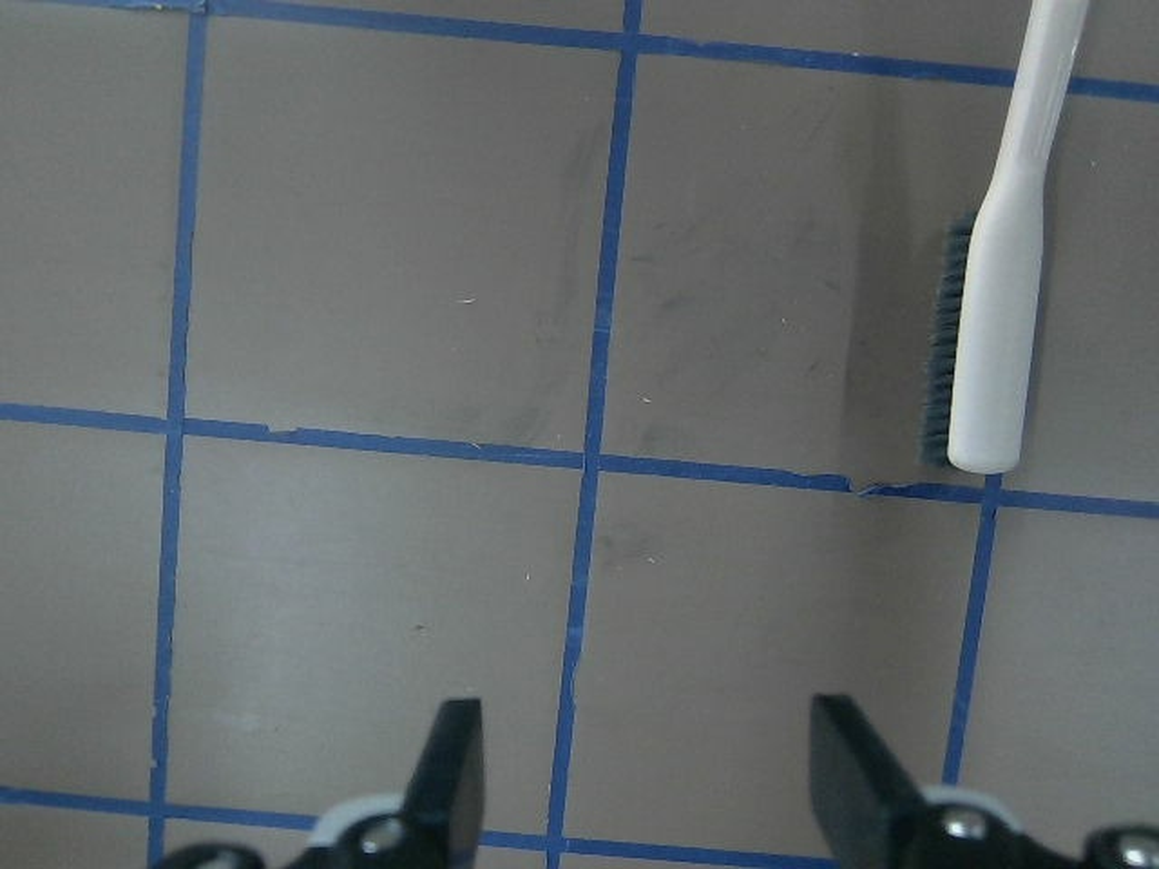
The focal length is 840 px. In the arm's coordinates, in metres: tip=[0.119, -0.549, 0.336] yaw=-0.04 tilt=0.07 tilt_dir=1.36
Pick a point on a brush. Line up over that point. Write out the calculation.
Brush: at (987, 294)
Going straight down, the gripper lands at: (602, 517)
Gap right in the picture ≈ 0.198 m
Gap up in the picture ≈ 0.119 m
Picture right, in the arm's axes = (cos(yaw), sin(yaw)) = (cos(-0.04), sin(-0.04)) = (0.999, -0.040)
Picture up, in the arm's axes = (-sin(yaw), cos(yaw)) = (0.040, 0.999)
Move = gap right · picture right + gap up · picture up = 0.198 · (0.999, -0.040) + 0.119 · (0.040, 0.999) = (0.203, 0.111) m
Goal = tip + move = (0.119, -0.549) + (0.203, 0.111) = (0.322, -0.438) m
Length of the move = √(0.203² + 0.111²) = 0.231 m
Lined up before moving (within 0.02 m)? 0.231 ≥ 0.02, so no
